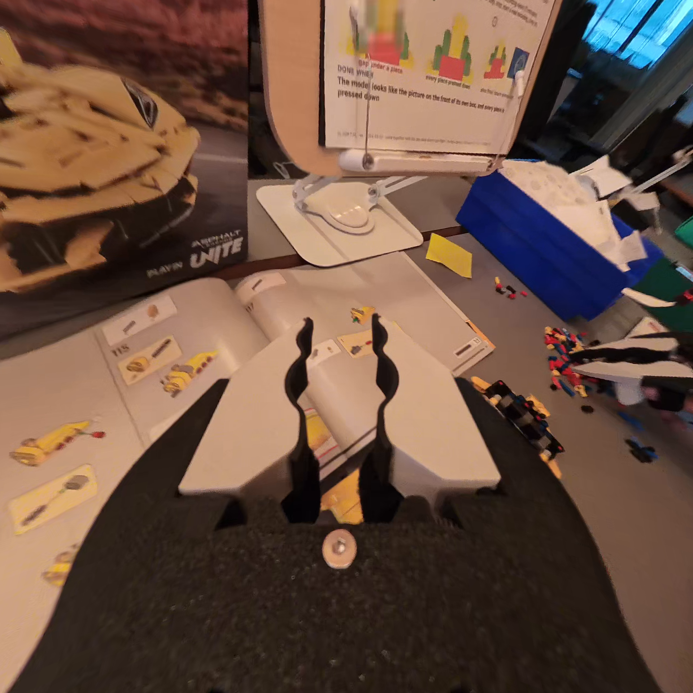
<question>Which sits further from the lens, the spot at x=396, y=181 or the spot at x=417, y=94?
Options: the spot at x=417, y=94 | the spot at x=396, y=181</question>
<answer>the spot at x=396, y=181</answer>
<question>Estimate the distance that separates the spot at x=396, y=181 and the spot at x=634, y=124.
Options: 1210 millimeters | 3957 millimeters | 2189 millimeters | 7155 millimeters</question>
<answer>7155 millimeters</answer>
<question>What margin of depth does the spot at x=493, y=236 have over the spot at x=206, y=2?
Options: 522 millimeters | 340 millimeters</question>
<answer>340 millimeters</answer>
<question>Need depth of the spot at x=676, y=342 from the camera.
Options: 1182 millimeters | 339 millimeters | 633 millimeters</question>
<answer>339 millimeters</answer>
